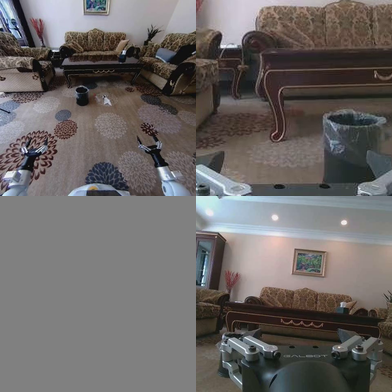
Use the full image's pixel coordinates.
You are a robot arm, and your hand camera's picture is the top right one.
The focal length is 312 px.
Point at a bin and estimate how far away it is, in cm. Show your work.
Pixel: (351, 141)
Opposite edges: (324, 145), (380, 146)
Apparent span = √((380 - 324)² + (146 - 145)²) = 56 px
True span ≈ 20.1 cm
Depth = focal length × true span / apparent span = 312 × 20.1 / 56 = 112.0 cm
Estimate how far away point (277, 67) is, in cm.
167.5
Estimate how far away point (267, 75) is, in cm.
161.2
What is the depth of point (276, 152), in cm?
157.6
